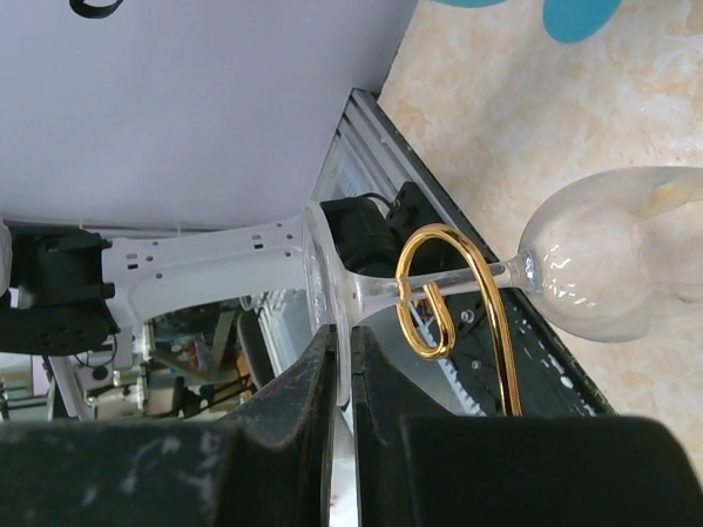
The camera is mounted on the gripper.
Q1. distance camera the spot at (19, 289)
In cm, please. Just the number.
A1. 35.9

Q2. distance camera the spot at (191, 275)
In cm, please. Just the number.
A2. 39.4

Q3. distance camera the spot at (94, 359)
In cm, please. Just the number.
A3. 71.0

